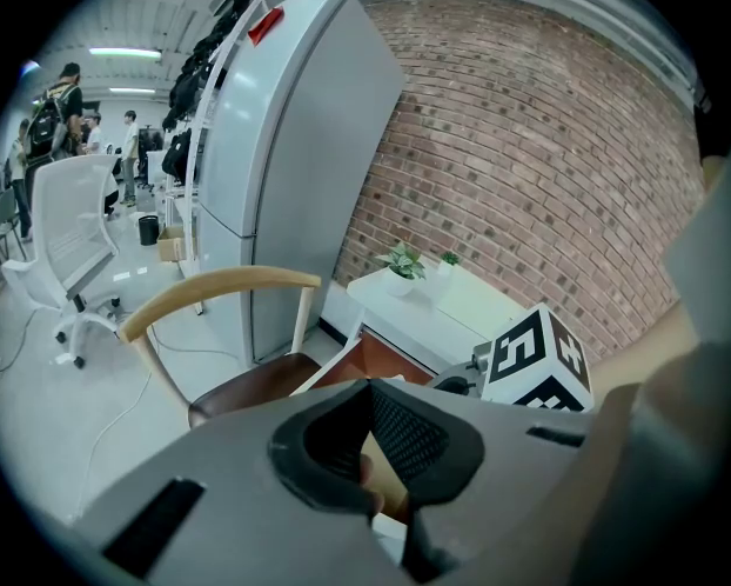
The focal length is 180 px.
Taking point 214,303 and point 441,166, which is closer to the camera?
point 441,166

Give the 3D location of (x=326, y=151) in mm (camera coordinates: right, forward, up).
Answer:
(-135, 505, 484)

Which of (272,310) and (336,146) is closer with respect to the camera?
(336,146)

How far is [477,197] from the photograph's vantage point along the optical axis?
2.046 ft

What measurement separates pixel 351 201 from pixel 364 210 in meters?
0.110

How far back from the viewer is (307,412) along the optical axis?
0.063 meters

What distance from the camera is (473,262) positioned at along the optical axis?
0.712m

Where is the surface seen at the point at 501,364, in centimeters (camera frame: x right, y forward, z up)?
(10.6, 11.4, -5.6)

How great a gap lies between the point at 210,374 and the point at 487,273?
1.393 meters

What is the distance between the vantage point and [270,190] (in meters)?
0.438

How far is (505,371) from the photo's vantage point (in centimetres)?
10.4

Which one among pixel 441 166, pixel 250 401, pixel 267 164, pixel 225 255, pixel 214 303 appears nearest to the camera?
pixel 250 401

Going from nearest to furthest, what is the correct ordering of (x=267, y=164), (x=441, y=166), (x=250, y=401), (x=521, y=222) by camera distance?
(x=250, y=401)
(x=267, y=164)
(x=521, y=222)
(x=441, y=166)

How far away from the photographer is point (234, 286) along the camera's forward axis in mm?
299

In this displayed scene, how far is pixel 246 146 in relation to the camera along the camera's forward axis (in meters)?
0.331

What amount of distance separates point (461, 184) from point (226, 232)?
0.910m

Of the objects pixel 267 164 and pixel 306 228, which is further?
pixel 306 228

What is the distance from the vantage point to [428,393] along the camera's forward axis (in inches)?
3.21

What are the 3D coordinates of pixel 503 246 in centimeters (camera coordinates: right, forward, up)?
(58.4, 62.9, 19.7)

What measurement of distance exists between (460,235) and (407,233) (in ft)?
0.806

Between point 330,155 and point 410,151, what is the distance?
41.0cm

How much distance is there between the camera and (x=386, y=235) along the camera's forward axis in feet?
2.884
